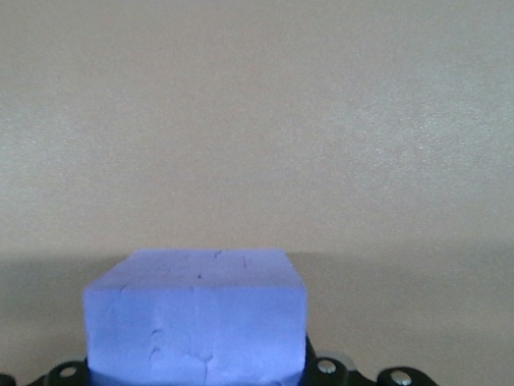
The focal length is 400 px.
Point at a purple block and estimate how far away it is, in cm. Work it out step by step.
Location: (192, 328)
Edge pixels: (87, 333), (304, 333)
Size in the image = 304 − 87 = 217 px
Actual size ≈ 5.7 cm
Depth = focal length × actual size ÷ size in the image = 400 × 5.7 ÷ 217 = 10.5 cm
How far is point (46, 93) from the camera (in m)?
0.207
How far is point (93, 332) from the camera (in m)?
0.103
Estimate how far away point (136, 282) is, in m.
0.107
